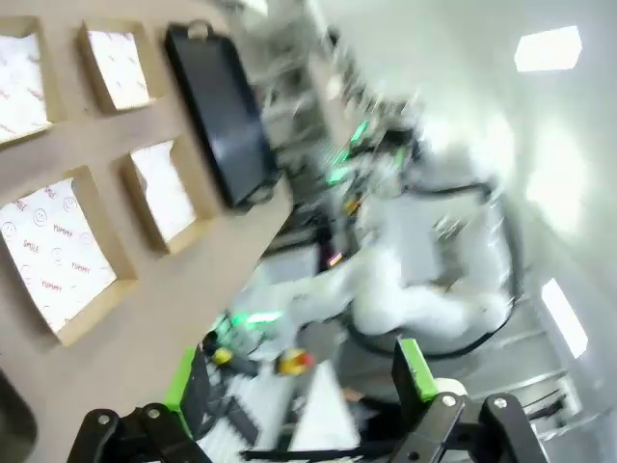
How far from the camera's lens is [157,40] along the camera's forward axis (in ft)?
1.674

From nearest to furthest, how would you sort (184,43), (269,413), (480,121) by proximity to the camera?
(184,43) < (269,413) < (480,121)

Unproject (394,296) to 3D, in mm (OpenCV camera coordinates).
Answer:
(195, 136, 761)

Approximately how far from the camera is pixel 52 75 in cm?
27.3

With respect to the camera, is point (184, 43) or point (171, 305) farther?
point (184, 43)

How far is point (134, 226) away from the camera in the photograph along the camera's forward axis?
405 mm

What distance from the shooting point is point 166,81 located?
0.520m

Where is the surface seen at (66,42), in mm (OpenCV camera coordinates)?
(-308, -246, 318)

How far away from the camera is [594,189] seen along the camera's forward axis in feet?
6.508

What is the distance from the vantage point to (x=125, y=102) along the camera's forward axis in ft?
1.372

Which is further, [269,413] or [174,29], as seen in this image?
[269,413]

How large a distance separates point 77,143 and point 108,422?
367mm

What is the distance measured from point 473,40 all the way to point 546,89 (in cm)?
139.1

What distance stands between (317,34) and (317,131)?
60.27 inches

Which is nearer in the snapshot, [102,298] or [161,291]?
[102,298]

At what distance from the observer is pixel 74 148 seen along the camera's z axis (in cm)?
32.9

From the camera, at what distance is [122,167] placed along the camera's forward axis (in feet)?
1.317

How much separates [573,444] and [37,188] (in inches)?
139.24

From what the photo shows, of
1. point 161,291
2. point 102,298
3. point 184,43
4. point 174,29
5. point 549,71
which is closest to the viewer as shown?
point 102,298

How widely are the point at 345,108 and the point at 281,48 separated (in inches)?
57.27

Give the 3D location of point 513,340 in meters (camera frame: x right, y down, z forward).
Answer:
(2.146, 1.096, 3.098)

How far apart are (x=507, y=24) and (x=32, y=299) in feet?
12.026

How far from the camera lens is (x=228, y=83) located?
73.2cm
